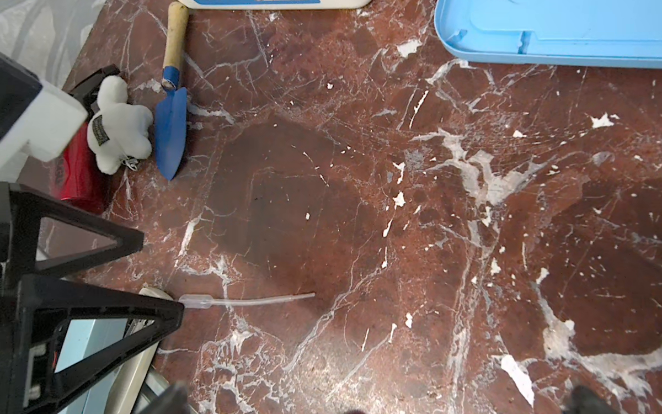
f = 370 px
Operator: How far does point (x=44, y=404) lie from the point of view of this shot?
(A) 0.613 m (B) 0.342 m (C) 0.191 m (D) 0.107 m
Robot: C
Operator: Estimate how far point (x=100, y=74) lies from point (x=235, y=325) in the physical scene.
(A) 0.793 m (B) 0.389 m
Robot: B
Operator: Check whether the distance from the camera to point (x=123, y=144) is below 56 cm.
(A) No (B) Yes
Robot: B
